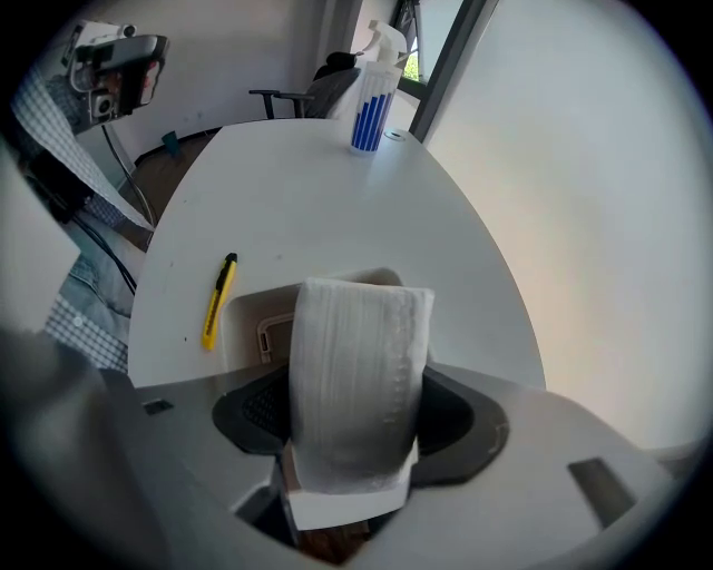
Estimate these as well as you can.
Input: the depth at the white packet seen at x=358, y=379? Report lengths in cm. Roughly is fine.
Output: 6cm
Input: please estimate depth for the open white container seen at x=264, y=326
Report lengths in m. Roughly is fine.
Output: 0.15m
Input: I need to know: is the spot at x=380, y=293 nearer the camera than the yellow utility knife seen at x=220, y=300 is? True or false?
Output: true
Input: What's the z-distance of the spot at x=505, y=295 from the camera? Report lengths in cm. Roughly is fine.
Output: 23cm
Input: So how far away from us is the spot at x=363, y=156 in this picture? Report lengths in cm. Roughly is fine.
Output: 30cm
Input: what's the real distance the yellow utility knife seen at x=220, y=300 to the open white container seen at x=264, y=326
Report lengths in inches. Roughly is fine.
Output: 2in
